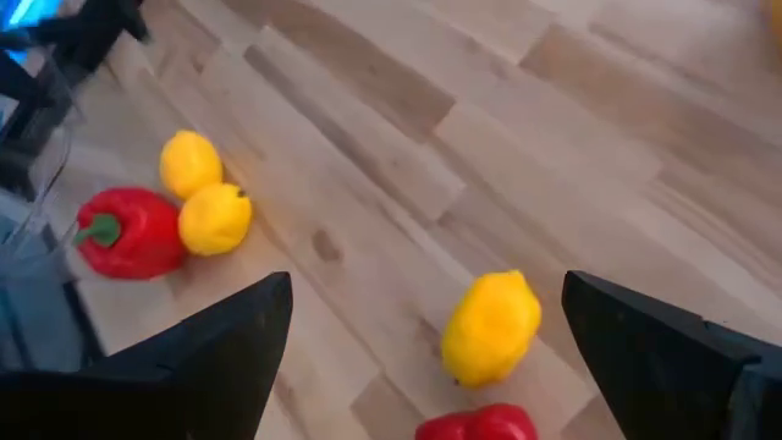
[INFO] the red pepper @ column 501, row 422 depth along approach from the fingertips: 2 inches
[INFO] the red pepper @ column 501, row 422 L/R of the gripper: right
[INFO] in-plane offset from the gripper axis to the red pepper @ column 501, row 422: 2 inches to the right / 4 inches down
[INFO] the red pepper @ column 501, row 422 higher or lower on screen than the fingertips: lower
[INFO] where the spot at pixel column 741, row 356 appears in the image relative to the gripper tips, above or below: below
